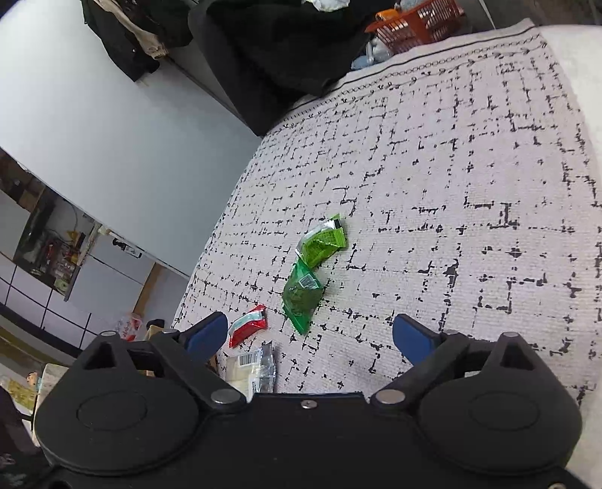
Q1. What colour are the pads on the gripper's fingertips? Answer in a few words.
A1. Blue

Q2. When you look at this photo, can you tell me which of the two, the surface at 475,105 or the red packet near 248,325, is positioned farther away from the camera that took it?
A2. red packet near 248,325

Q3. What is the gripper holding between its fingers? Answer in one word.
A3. Nothing

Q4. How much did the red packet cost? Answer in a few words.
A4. Can't tell from the photo

